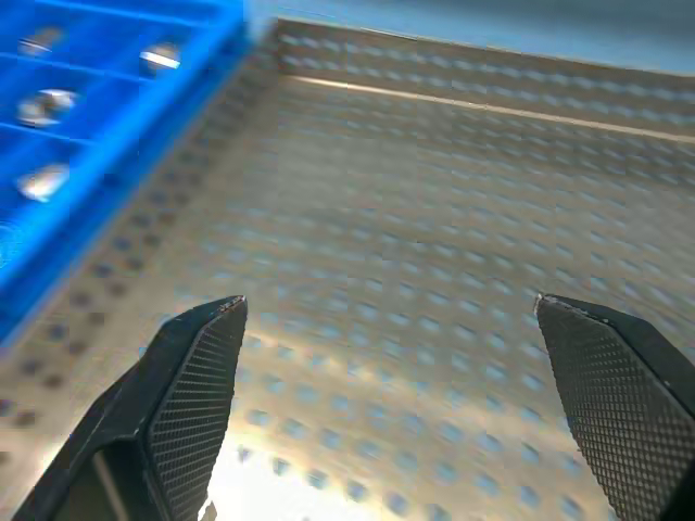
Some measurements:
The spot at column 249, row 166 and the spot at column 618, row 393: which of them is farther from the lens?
Looks like the spot at column 249, row 166.
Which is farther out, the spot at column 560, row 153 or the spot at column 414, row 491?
I'd go with the spot at column 560, row 153.
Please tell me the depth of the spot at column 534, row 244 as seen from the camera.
About 0.250 m.
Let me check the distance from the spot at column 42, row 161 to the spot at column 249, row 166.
The distance is about 0.123 m.
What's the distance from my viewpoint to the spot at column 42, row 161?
Estimated at 0.259 m.
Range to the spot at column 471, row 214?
I'd say 0.265 m.
